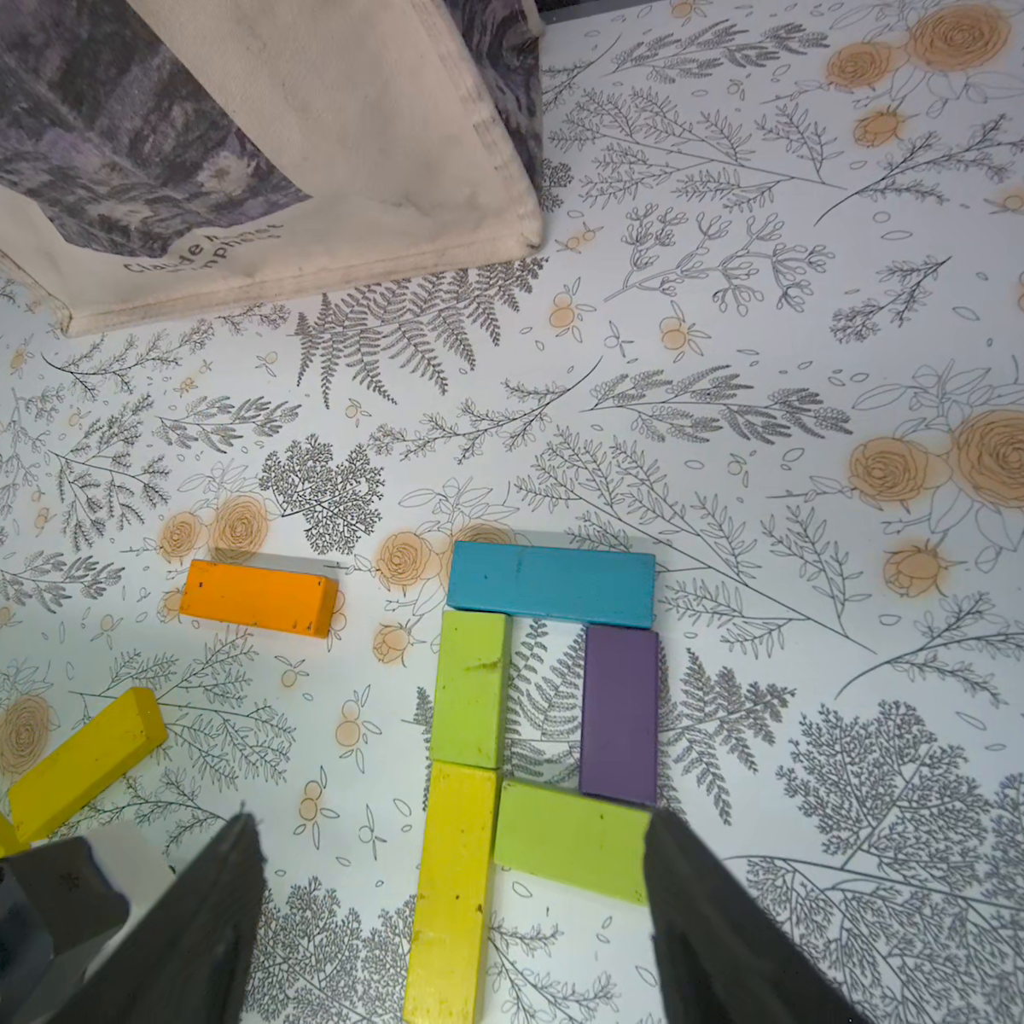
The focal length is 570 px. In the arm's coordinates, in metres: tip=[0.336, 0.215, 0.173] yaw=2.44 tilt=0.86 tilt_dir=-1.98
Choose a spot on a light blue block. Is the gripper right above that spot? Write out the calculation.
Light blue block: pixel (508, 578)
Where the gripper would land: (570, 782)
Offset right in the image ≈ -0.020 m
Offset up in the image ≈ 0.078 m
Image right, in the arm's axes = (cos(yaw), sin(yaw)) = (cos(2.44), sin(2.44)) = (-0.764, 0.645)
Image up, in the arm's axes = (-sin(yaw), cos(yaw)) = (-0.645, -0.764)
Move = offset right × image right + offset up × image up = -0.020 × (-0.764, 0.645) + 0.078 × (-0.645, -0.764) = (-0.035, -0.072) m
Target = tip + move = (0.336, 0.215) + (-0.035, -0.072) = (0.301, 0.143) m
Length of the move = √((-0.035)² + (-0.072)²) = 0.080 m
Lined up (within 0.02 m)? 0.080 ≥ 0.02, so no
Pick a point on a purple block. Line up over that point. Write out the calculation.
Purple block: pixel (621, 652)
Where the gripper would land: (570, 782)
Offset right in the image ≈ 0.025 m
Offset up in the image ≈ 0.047 m
Image right, in the arm's axes = (cos(yaw), sin(yaw)) = (cos(2.44), sin(2.44)) = (-0.764, 0.645)
Image up, in the arm's axes = (-sin(yaw), cos(yaw)) = (-0.645, -0.764)
Move = offset right × image right + offset up × image up = 0.025 × (-0.764, 0.645) + 0.047 × (-0.645, -0.764) = (-0.049, -0.020) m
Target = tip + move = (0.336, 0.215) + (-0.049, -0.020) = (0.287, 0.195) m
Length of the move = √((-0.049)² + (-0.020)²) = 0.053 m
Lined up before moving (within 0.02 m)? 0.053 ≥ 0.02, so no
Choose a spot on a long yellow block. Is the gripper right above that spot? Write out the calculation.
Long yellow block: pixel (126, 730)
Where the gripper would land: (570, 782)
Offset right in the image ≈ -0.224 m
Offset up in the image ≈ 0.017 m
Image right, in the arm's axes = (cos(yaw), sin(yaw)) = (cos(2.44), sin(2.44)) = (-0.764, 0.645)
Image up, in the arm's axes = (-sin(yaw), cos(yaw)) = (-0.645, -0.764)
Move = offset right × image right + offset up × image up = -0.224 × (-0.764, 0.645) + 0.017 × (-0.645, -0.764) = (0.160, -0.157) m
Target = tip + move = (0.336, 0.215) + (0.160, -0.157) = (0.496, 0.058) m
Length of the move = √(0.160² + (-0.157)²) = 0.224 m
Lined up (within 0.02 m)? 0.224 ≥ 0.02, so no
